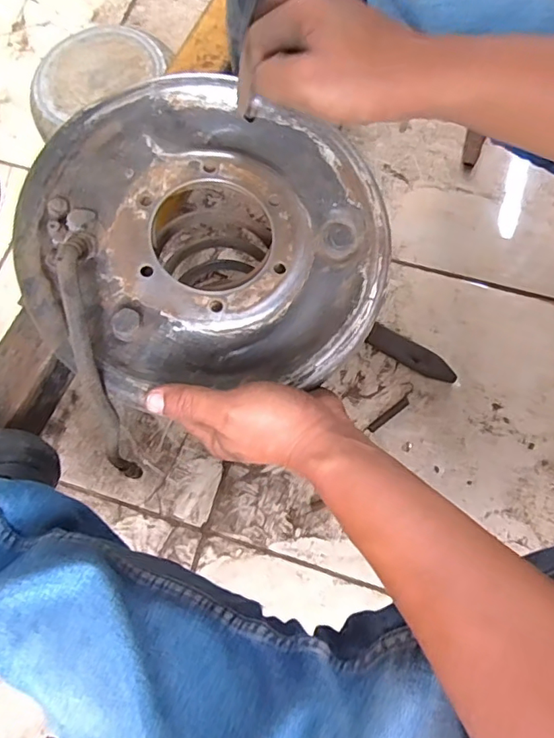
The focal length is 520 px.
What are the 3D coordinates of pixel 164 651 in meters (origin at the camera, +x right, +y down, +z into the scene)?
(-0.071, 0.178, 0.345)

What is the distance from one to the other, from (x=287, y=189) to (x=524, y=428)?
1.399ft

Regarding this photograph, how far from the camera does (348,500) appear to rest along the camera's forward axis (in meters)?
0.309

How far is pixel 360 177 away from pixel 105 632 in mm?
374

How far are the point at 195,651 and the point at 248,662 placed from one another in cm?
3.5

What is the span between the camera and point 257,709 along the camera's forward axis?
312mm

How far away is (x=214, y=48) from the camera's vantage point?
0.598 metres

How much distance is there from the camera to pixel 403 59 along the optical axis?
271 mm

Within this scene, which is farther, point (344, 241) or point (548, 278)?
point (548, 278)

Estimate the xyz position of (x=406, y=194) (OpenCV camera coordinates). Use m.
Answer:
(0.186, -0.250, 0.724)

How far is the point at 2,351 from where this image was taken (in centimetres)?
54.1

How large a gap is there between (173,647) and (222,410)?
0.511 ft

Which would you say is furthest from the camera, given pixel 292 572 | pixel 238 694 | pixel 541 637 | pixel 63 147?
pixel 292 572

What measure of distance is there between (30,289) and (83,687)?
259 millimetres

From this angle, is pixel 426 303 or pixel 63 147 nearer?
pixel 63 147

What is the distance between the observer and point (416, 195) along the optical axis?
0.722m

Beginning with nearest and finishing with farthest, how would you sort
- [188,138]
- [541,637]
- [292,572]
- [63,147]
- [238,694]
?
[541,637] < [238,694] < [63,147] < [188,138] < [292,572]

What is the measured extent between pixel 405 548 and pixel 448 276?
0.484 m

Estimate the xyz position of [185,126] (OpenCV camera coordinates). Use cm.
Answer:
(-7.5, -19.9, 41.9)

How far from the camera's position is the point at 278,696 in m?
0.305

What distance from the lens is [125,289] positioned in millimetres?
378

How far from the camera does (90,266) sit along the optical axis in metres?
0.377

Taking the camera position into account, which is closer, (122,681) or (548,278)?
(122,681)
